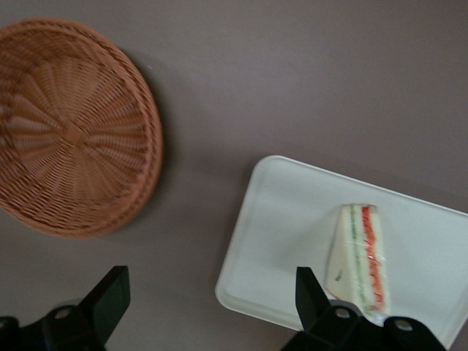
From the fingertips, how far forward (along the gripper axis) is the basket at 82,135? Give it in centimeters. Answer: ~27 centimeters
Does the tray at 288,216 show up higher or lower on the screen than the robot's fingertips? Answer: higher
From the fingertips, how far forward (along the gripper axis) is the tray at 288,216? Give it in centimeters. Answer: ~26 centimeters
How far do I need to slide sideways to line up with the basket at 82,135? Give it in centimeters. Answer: left 21 centimeters
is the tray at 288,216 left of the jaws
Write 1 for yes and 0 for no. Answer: 0
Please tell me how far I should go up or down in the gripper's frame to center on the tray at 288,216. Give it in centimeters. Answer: down 5 centimeters
